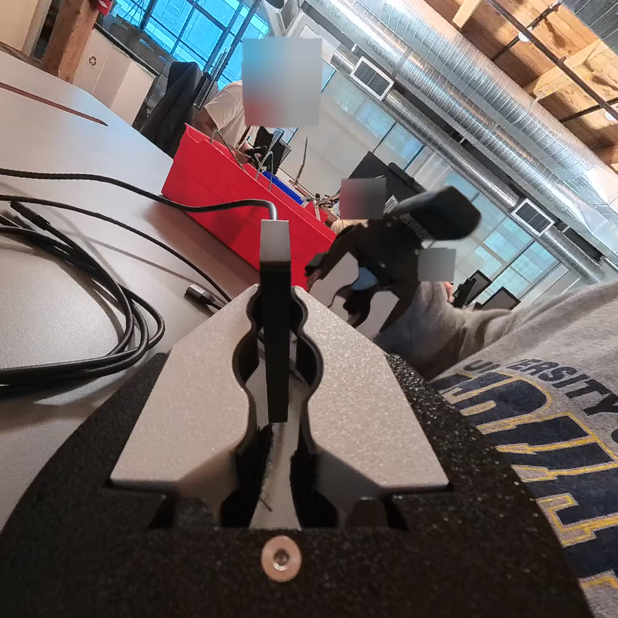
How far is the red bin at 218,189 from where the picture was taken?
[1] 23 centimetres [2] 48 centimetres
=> [2]
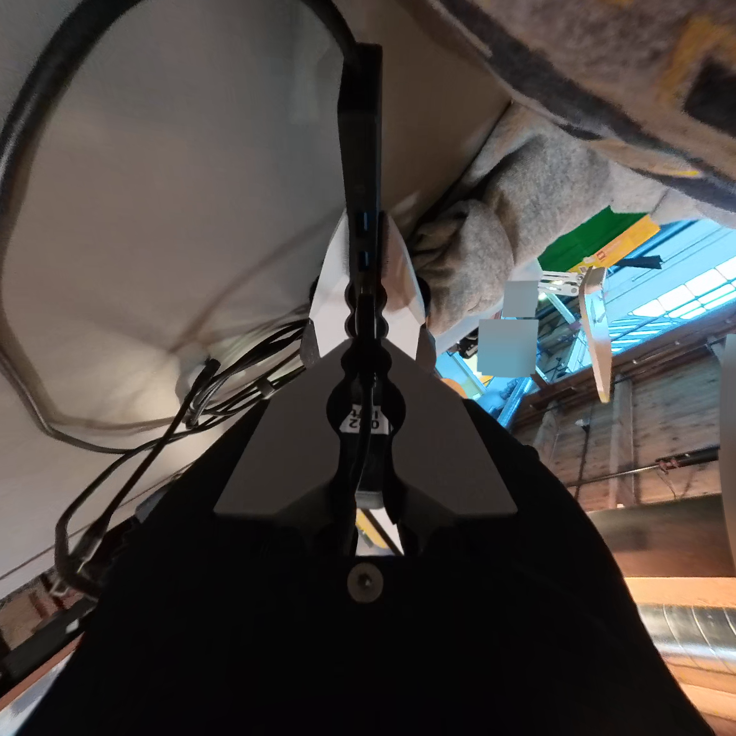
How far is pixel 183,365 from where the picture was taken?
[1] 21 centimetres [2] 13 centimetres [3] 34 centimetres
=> [1]
